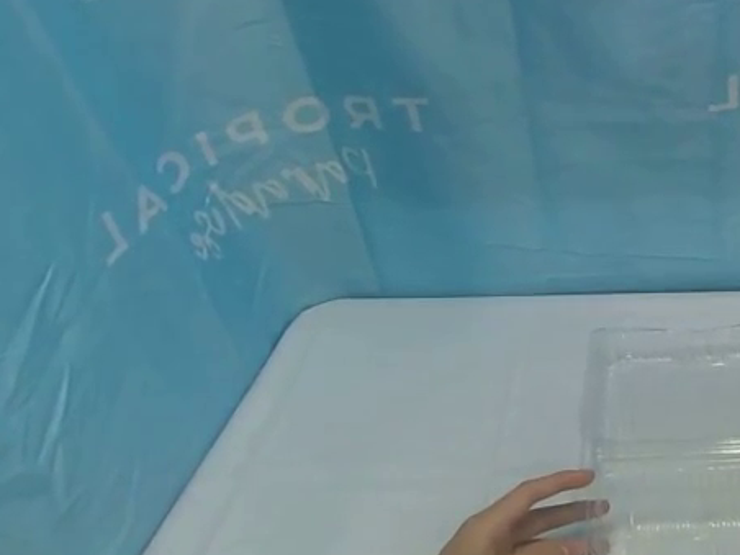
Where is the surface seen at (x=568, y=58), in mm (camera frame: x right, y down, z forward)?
(166, -211, 661)

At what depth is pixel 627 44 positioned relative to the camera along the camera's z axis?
2.085 ft

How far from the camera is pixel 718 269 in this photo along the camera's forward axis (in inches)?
30.12

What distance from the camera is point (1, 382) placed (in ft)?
1.731

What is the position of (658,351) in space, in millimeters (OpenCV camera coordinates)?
(253, 76, 680)

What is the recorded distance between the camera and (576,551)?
0.496 metres

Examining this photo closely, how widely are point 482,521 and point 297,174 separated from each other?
16.55 inches

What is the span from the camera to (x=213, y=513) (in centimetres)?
69.7

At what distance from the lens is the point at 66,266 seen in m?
0.596

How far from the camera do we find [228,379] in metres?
0.787

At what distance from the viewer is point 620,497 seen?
0.583 meters

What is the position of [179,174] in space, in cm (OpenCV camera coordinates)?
(-14.9, -9.6, 71.9)

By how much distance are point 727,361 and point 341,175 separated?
41.9 cm

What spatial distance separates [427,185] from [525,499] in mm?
373

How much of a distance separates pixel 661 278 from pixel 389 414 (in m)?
0.313

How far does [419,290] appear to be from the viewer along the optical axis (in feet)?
2.913
